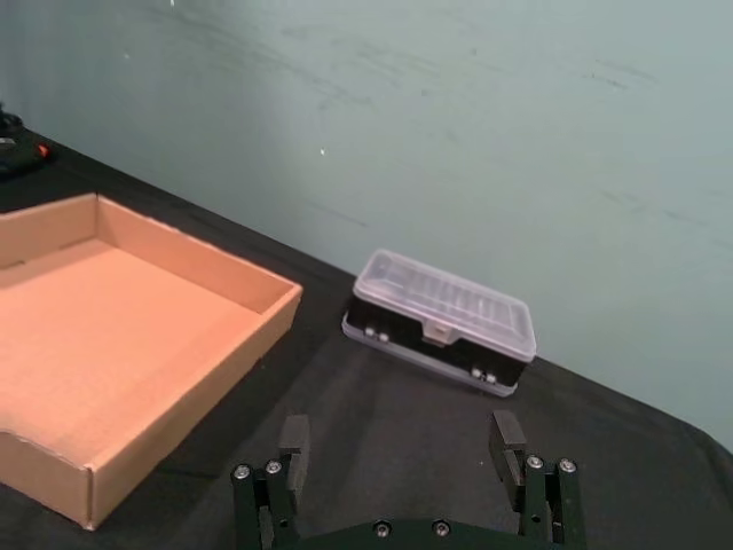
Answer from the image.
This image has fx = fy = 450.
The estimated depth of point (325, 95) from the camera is 69.5 cm.
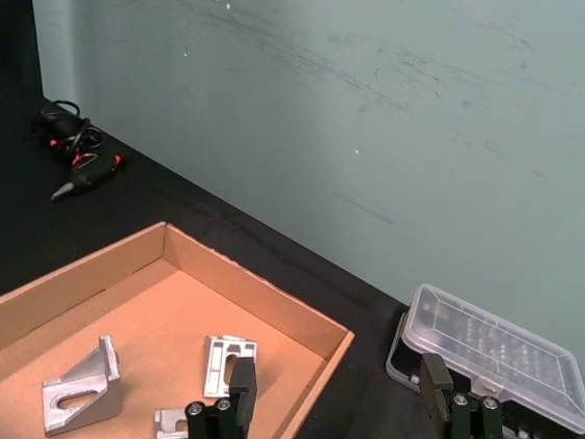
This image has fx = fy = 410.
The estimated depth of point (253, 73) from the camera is 75.2 cm.
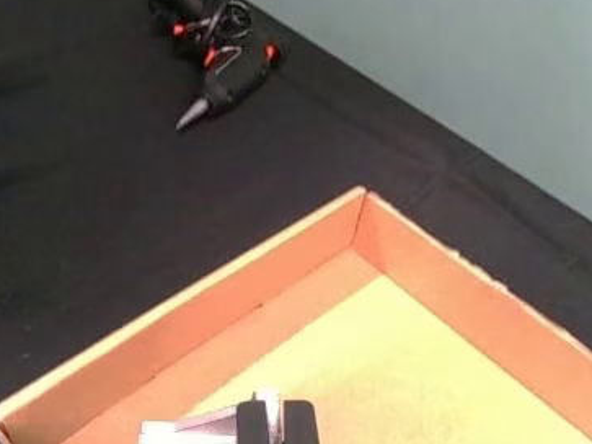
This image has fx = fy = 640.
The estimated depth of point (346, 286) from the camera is 33.3 cm.
